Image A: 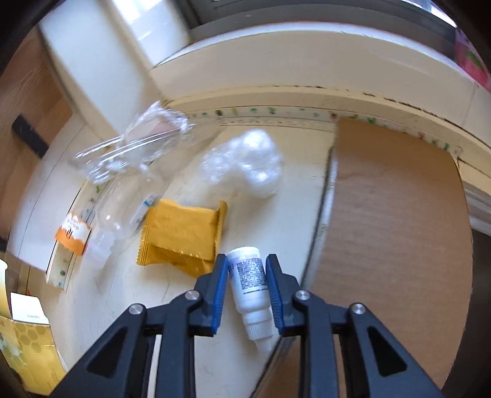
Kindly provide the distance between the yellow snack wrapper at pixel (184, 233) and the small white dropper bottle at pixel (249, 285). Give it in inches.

2.8 inches.

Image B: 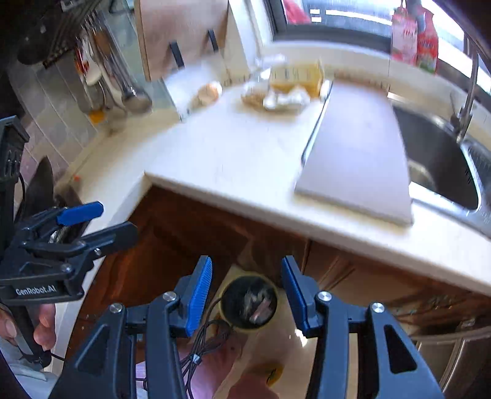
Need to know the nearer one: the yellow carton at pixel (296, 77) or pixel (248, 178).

Pixel (248, 178).

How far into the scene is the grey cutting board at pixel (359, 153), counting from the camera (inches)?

9.4 inches.

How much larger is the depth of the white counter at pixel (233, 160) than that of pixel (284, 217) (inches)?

2.8 inches.

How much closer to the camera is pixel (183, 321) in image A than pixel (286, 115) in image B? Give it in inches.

11.2 inches.

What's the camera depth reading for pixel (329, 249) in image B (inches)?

10.8 inches.

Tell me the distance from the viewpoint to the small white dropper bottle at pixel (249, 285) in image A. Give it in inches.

4.2 inches.

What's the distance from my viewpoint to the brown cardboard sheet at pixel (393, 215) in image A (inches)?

4.5 inches.

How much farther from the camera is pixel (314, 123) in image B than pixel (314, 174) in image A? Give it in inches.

6.0 inches.

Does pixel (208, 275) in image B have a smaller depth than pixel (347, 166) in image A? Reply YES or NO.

YES.

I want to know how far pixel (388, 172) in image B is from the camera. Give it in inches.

8.3 inches.

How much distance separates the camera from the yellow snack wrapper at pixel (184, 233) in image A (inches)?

5.8 inches.

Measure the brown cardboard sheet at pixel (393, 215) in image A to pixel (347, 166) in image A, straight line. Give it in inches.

2.3 inches.

